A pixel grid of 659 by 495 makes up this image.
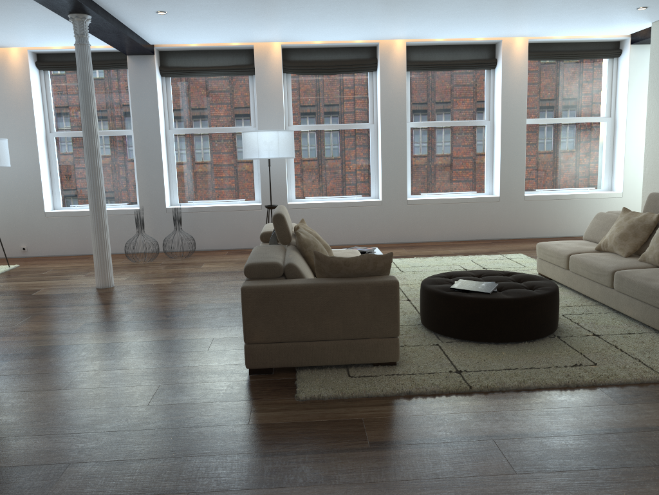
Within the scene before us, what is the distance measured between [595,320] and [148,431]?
3.47 metres

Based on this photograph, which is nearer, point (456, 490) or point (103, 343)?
point (456, 490)

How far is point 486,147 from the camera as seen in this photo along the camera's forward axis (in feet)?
29.7

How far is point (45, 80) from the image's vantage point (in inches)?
338

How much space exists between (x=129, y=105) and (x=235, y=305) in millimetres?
4794

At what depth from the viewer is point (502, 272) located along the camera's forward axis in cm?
487

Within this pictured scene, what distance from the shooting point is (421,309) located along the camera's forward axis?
451cm

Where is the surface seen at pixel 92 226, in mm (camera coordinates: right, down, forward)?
(-2597, -229, 6251)

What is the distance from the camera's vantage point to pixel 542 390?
3.31m

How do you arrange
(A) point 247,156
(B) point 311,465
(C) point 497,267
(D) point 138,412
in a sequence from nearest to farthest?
(B) point 311,465 < (D) point 138,412 < (C) point 497,267 < (A) point 247,156

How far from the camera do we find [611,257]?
5170 millimetres

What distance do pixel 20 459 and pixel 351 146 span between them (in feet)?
23.0

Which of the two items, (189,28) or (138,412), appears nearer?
(138,412)

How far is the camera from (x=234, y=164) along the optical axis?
8.89m

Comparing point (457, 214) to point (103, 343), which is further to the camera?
point (457, 214)

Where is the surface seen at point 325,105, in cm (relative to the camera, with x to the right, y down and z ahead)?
(-7, -221, 887)

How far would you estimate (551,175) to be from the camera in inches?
362

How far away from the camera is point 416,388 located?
3.31 metres

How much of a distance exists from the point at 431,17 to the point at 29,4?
4466mm

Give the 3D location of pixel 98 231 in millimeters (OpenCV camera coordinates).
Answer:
(-2530, -179, 6242)

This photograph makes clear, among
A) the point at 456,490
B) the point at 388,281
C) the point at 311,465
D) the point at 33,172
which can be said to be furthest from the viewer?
the point at 33,172

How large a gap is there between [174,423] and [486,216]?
6.86 meters

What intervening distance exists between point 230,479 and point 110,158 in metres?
7.35
